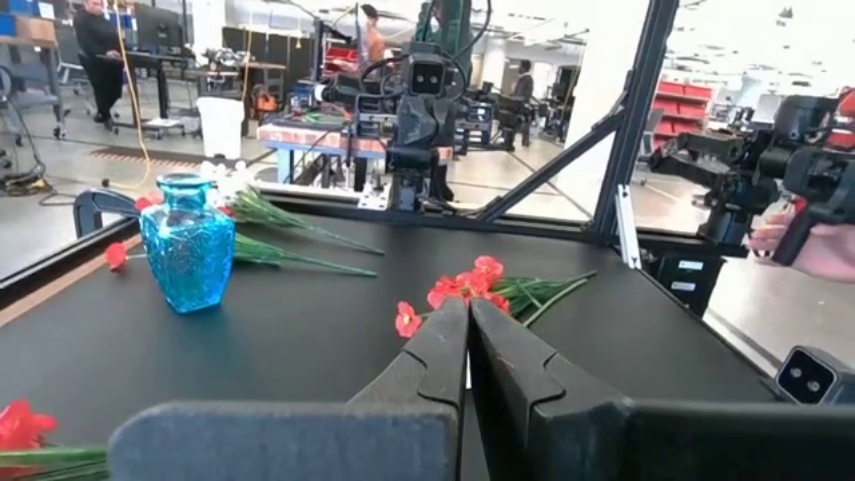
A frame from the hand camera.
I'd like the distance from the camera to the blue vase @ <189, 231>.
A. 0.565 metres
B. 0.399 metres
B
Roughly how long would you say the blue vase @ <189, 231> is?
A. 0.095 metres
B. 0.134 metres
B
